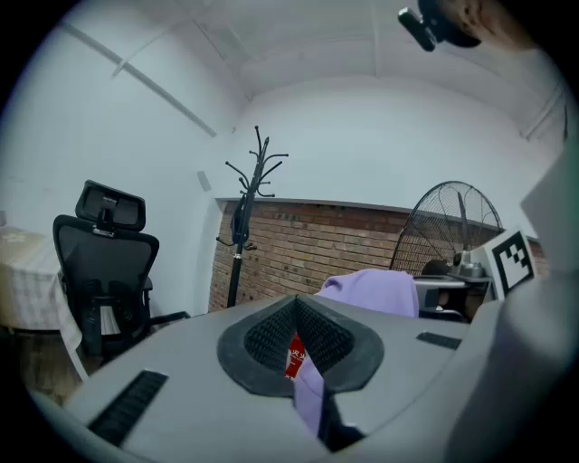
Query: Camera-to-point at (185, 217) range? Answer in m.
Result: 1.15
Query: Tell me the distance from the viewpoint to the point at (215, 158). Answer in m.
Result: 1.33
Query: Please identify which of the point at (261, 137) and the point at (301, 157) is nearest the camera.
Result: point at (301, 157)
